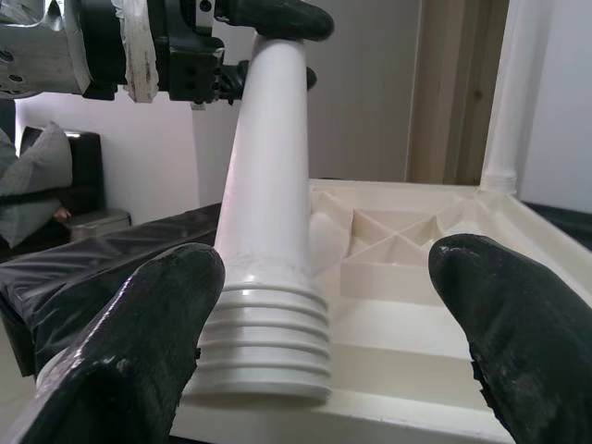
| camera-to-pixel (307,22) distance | 225 mm |
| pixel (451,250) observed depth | 91 mm |
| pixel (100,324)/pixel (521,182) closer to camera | pixel (100,324) |
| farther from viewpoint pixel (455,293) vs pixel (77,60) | pixel (77,60) |
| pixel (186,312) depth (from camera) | 75 mm |
